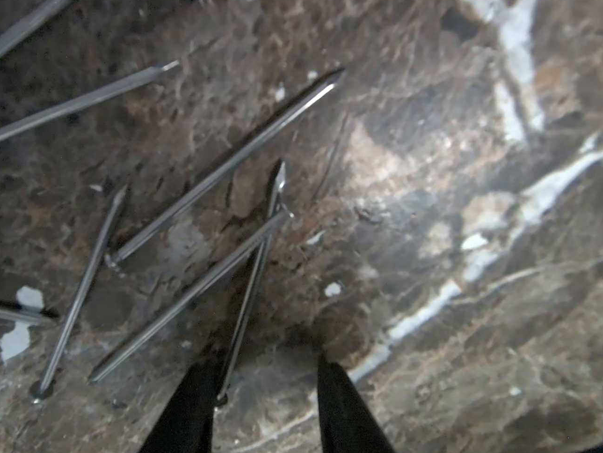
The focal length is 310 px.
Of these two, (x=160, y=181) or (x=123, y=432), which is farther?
(x=123, y=432)

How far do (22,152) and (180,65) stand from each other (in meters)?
0.046

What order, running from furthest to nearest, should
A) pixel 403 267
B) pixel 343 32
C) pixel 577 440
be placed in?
pixel 577 440, pixel 403 267, pixel 343 32

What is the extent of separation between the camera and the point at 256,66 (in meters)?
0.069

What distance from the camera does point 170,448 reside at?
65 mm

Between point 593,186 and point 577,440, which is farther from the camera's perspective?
point 577,440

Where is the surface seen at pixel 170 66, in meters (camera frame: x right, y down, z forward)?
(-0.030, -0.035, 0.067)

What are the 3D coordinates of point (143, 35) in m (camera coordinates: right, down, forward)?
(-0.036, -0.040, 0.064)

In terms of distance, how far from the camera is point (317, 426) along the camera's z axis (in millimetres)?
115

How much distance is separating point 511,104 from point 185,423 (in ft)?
0.332

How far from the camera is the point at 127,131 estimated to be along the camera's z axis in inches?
2.83

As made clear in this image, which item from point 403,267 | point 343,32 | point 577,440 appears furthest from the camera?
point 577,440

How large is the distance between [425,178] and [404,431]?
84 mm

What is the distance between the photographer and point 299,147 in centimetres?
7.7

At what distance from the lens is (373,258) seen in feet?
0.299

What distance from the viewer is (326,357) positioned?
0.340ft

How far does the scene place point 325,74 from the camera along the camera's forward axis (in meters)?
0.071

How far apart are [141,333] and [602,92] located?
13.4 cm

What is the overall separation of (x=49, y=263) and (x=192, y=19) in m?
0.074

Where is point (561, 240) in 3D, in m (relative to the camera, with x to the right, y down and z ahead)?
(0.069, 0.003, 0.093)

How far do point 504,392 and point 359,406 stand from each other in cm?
6.3

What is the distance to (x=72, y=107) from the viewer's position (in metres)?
0.067
